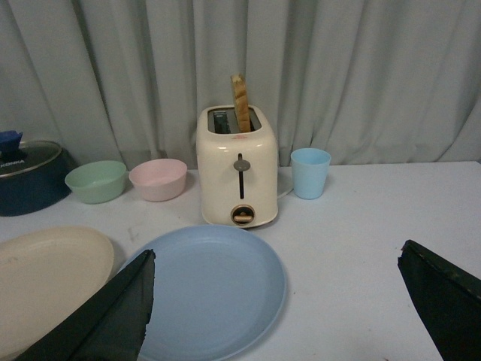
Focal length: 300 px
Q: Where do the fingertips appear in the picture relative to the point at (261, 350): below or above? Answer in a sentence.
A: The fingertips appear above the point at (261, 350) in the picture.
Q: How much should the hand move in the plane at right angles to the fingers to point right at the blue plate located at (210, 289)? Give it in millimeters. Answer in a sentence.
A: Move the gripper 50mm to the left and 255mm down.
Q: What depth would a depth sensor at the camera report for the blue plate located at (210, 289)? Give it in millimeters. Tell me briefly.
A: 403mm, roughly.
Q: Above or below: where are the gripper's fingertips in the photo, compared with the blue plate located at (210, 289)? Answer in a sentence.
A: The gripper's fingertips appear above the blue plate located at (210, 289) in the photo.
